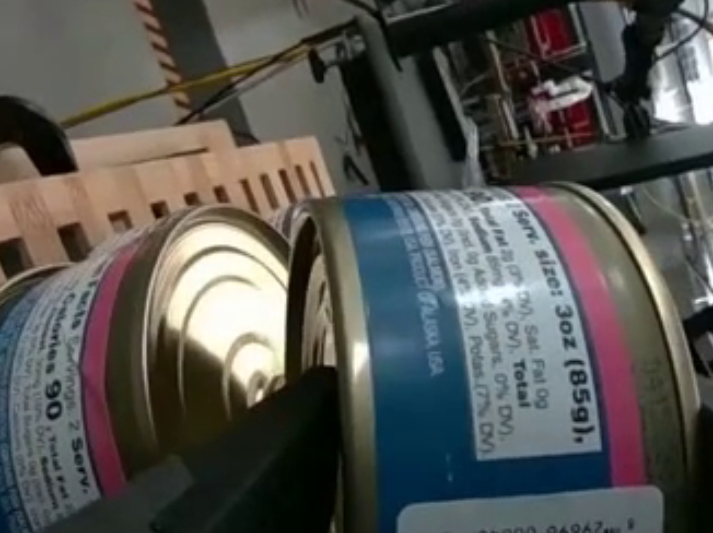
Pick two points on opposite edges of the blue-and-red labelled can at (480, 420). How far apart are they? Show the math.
Actual span ≈ 4.3 cm
Edges: (344, 420), (694, 420)
Span in the image = 694 - 344 = 350 px
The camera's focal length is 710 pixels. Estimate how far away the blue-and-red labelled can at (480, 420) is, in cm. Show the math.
Distance from the camera = focal length × actual span / span in the image = 710 × 4.3 / 350 = 8.7 cm
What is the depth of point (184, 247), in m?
0.135
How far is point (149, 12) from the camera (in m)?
2.304
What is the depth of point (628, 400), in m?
0.086
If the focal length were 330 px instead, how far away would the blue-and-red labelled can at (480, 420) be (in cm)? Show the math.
Distance from the camera = focal length × actual span / span in the image = 330 × 4.3 / 350 = 4.1 cm
